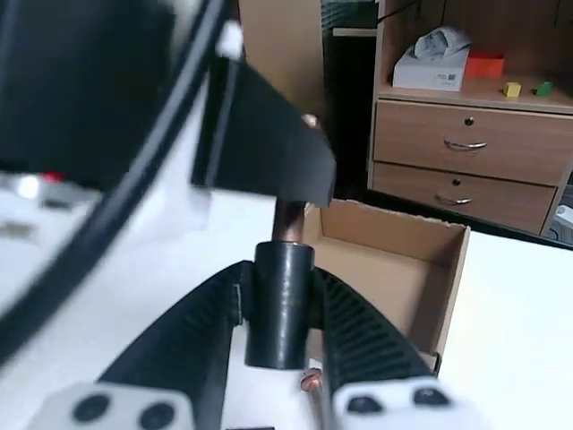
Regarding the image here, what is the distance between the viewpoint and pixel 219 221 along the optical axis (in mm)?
473

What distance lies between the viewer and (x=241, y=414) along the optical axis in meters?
0.286

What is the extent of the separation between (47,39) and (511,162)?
105.3 centimetres

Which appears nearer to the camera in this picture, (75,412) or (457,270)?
(75,412)

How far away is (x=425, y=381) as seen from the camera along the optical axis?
3.25 inches

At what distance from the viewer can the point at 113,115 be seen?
0.073 m

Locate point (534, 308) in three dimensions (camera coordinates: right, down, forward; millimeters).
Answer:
(208, 83, 336)

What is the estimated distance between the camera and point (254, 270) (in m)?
0.131

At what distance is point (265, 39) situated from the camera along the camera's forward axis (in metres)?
1.084

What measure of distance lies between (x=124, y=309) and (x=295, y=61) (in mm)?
1024

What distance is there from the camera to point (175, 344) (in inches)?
3.70

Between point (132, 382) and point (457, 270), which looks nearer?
point (132, 382)

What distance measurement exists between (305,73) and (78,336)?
111.3 centimetres

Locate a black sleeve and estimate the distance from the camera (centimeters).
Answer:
(280,314), 12.5 centimeters

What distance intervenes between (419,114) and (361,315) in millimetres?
971

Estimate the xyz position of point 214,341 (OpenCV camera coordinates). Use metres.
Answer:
(-0.016, 0.031, 0.095)

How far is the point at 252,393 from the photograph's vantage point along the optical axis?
29.7 centimetres

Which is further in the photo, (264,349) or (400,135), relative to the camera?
(400,135)
